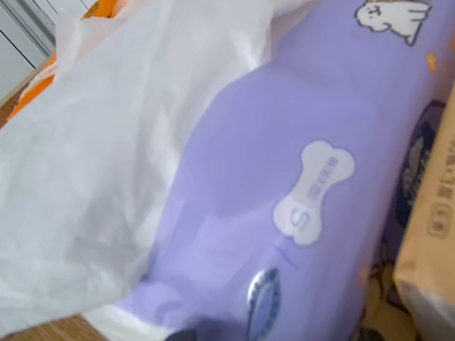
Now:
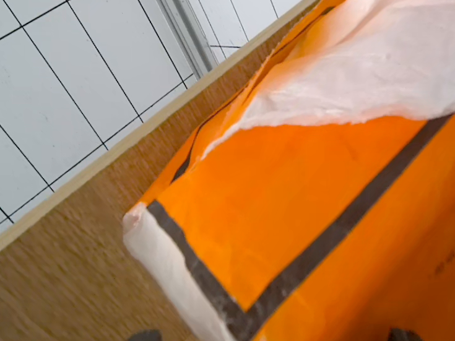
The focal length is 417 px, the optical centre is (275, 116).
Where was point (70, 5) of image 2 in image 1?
out of view
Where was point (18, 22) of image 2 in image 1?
out of view
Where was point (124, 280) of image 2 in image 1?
out of view
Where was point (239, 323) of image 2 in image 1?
moved
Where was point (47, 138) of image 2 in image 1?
out of view
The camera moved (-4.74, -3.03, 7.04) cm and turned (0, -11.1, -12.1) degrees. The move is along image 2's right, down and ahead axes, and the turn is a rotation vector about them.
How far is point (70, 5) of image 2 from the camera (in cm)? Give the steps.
In image 1: out of view, so can't triangulate
Estimated depth ≈ 54.0 cm
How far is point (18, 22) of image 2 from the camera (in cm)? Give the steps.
In image 1: out of view, so can't triangulate
Estimated depth ≈ 50.7 cm
